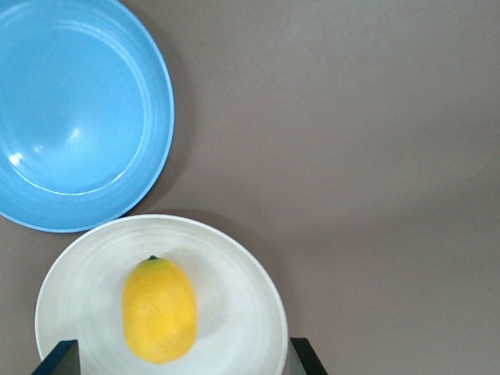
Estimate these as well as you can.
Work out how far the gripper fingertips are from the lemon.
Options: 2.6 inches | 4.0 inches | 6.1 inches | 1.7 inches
4.0 inches
